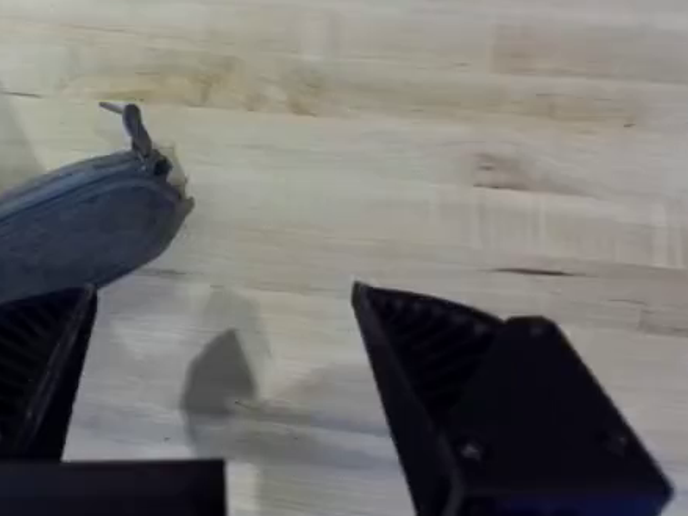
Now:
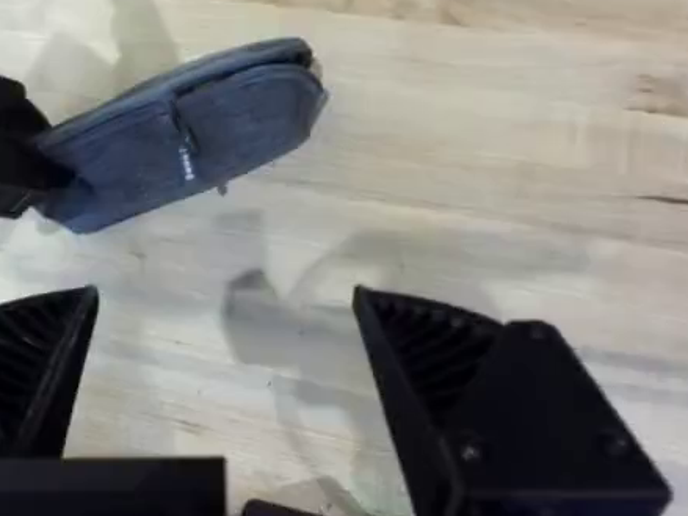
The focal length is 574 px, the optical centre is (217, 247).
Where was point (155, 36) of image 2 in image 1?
[15, 134]
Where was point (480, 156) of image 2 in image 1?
[341, 237]
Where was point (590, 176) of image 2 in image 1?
[448, 251]
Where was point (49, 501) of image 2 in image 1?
on the gripper
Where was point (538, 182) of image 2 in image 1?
[400, 260]
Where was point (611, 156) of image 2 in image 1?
[466, 231]
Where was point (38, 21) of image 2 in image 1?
out of view
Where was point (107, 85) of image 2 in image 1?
out of view
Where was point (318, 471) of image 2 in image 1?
out of view
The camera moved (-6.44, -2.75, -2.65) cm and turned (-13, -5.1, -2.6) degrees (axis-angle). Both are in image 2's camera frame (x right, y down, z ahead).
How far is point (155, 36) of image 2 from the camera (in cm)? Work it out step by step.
Match in image 1: (15, 134)
Lens distortion: small
Corrected for the turn = (15, 134) rotated by (13, 5.1, 2.6) degrees = (67, -14)
Shift in x = 67 - 155 = -88 px
Pixels from centre = 67 - 217 = -150 px
Depth = (focal length * move right - pixels from centre * move ahead) / shift = (574 * (-6.44) - (-150) * (-2.65)) / (-88) = (-3696.56 - 397.5) / (-88) = -4094.06 / (-88) = 46.5 cm
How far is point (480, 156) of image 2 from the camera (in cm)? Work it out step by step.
Match in image 1: (341, 237)
Lens distortion: small
Corrected for the turn = (341, 237) rotated by (13, 5.1, 2.6) degrees = (404, 109)
Shift in x = 404 - 480 = -76 px
Pixels from centre = 404 - 217 = 187 px
Depth = (focal length * move right - pixels from centre * move ahead) / shift = (574 * (-6.44) - 187 * (-2.65)) / (-76) = (-3696.56 - (-495.55)) / (-76) = -3201.01 / (-76) = 42.1 cm
